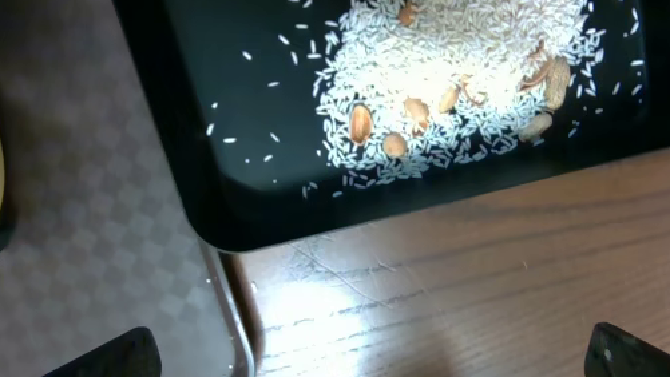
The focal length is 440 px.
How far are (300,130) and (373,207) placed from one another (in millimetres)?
60

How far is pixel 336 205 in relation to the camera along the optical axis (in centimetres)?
25.0

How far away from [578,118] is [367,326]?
177 millimetres

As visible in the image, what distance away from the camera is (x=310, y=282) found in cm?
26.6

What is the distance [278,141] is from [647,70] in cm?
21.2

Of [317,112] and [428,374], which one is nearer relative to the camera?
[317,112]

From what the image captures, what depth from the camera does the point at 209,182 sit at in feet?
0.807

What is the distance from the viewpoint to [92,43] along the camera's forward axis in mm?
244

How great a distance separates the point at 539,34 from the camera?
0.758ft

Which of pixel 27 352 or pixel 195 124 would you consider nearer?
pixel 195 124

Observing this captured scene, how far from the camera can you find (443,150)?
0.808 ft

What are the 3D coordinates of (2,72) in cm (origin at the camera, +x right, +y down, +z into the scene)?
(-18.0, -6.2, 24.8)

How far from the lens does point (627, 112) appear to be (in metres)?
0.240

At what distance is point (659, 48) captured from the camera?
22.6 cm

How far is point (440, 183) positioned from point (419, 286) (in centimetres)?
6.7

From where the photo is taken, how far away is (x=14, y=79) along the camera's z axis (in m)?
0.249

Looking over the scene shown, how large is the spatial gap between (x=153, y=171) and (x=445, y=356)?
212 millimetres

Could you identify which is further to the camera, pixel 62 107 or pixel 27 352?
pixel 27 352

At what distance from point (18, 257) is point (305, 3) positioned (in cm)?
22.4

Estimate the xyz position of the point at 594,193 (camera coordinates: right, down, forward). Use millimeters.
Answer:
(157, 3, 251)

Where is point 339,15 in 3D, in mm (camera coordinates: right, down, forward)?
(3, -92, 236)
